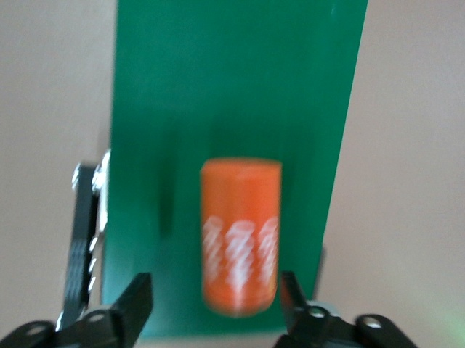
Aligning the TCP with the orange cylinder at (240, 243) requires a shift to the right.
